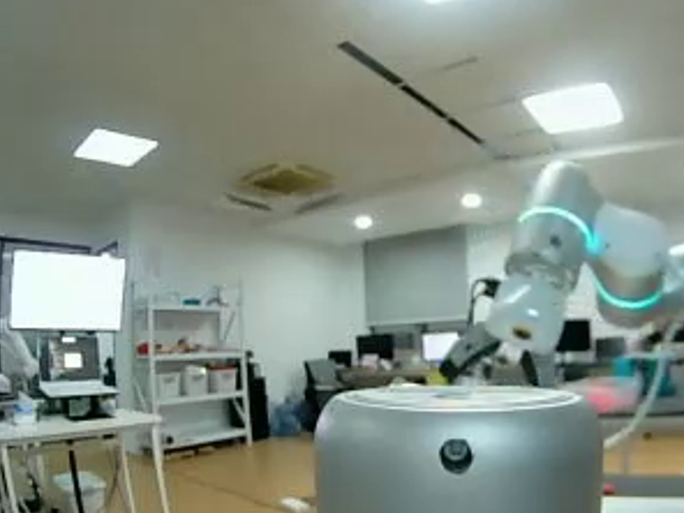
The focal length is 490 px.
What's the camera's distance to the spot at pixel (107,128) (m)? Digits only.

3.36

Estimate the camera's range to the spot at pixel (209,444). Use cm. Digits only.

477

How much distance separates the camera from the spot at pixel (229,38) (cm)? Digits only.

250

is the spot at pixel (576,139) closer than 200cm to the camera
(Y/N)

N

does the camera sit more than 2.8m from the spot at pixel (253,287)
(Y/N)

Y

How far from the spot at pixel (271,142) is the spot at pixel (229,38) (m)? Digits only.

1.37

